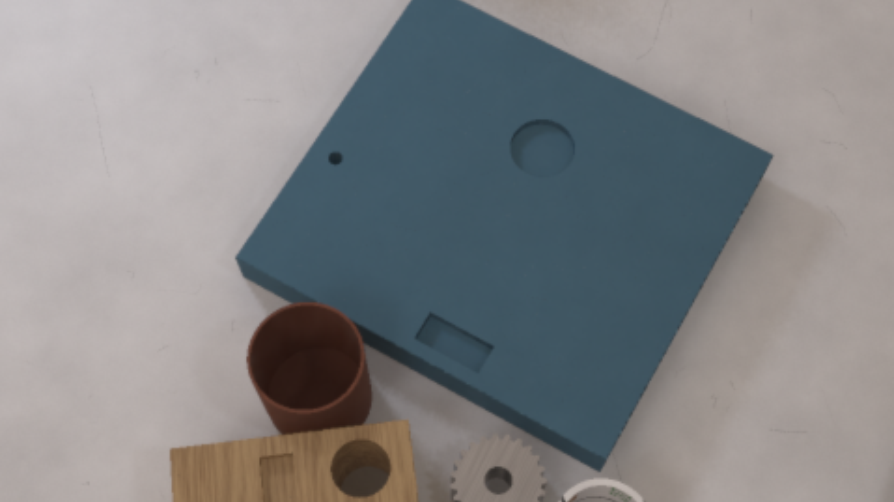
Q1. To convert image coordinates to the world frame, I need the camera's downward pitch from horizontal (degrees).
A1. Roughly 66 deg.

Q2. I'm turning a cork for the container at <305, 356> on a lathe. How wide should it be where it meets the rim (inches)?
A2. Roughly 1.8 inches.

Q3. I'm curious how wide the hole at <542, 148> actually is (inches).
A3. Roughly 1.2 inches.

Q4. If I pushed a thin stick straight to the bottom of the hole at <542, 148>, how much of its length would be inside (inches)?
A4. Roughly 0.2 inches.

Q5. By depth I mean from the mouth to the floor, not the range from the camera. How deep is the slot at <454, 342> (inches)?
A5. Roughly 0.2 inches.

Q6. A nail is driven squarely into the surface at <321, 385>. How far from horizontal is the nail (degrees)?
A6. Roughly 90 deg.

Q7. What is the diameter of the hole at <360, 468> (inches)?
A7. Roughly 1.0 inches.

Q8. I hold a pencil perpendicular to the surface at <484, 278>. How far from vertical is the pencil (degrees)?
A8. Roughly 0 deg.

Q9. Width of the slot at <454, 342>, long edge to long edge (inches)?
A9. Roughly 0.6 inches.

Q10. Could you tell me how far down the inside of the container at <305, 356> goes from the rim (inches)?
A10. Roughly 2.1 inches.

